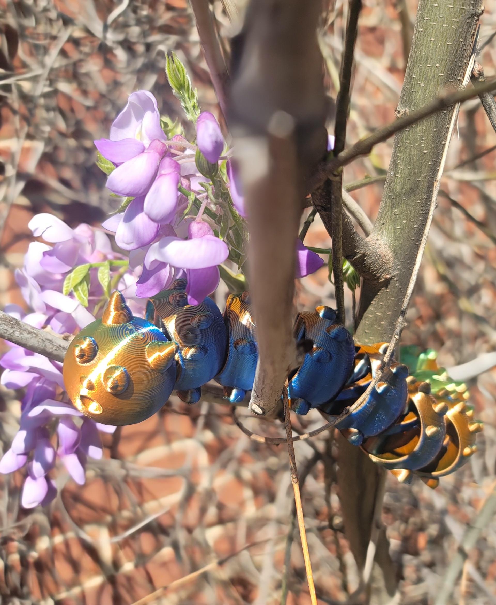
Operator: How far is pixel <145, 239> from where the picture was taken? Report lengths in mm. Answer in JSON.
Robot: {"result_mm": 172}
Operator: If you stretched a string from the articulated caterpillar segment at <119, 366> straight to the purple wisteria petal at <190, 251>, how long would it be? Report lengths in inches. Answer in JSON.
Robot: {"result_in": 1.5}
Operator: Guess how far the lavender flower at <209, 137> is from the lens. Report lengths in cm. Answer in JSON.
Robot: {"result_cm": 15.3}
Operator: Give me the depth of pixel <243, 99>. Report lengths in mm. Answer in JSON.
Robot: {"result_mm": 105}
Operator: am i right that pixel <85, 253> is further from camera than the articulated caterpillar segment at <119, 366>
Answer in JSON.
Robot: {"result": true}
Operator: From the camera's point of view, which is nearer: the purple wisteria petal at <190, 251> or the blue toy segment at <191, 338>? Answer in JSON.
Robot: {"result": "purple wisteria petal"}
